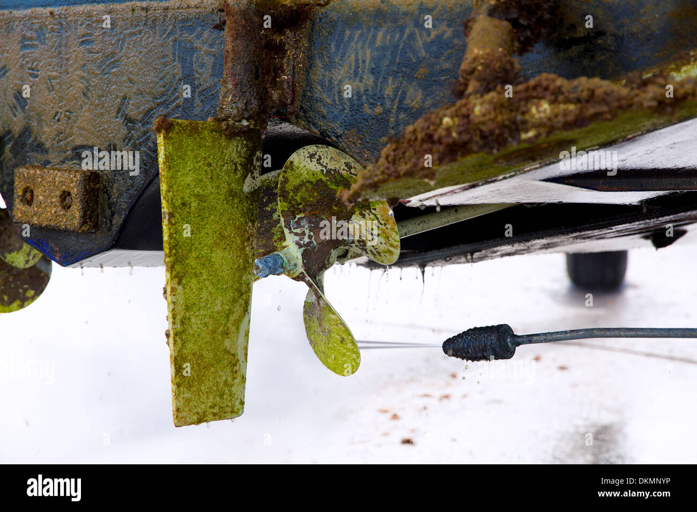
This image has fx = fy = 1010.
| the black nozzle grip measured width (metres) | 0.06 |
| the black nozzle grip max extent (metres) | 0.12 |
| the propeller at (321, 241) longest visible dimension (metres) | 0.42 |
